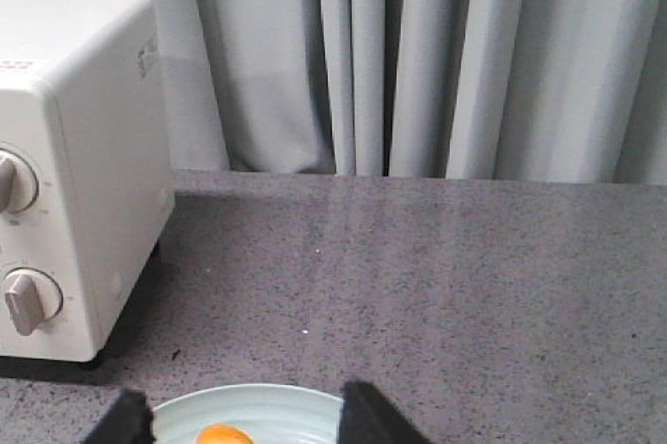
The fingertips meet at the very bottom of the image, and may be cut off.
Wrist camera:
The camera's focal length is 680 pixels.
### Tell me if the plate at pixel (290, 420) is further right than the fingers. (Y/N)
Y

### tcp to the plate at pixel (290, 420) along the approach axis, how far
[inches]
9.5 in

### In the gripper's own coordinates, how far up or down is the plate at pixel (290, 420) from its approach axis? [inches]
down: 6.4 in

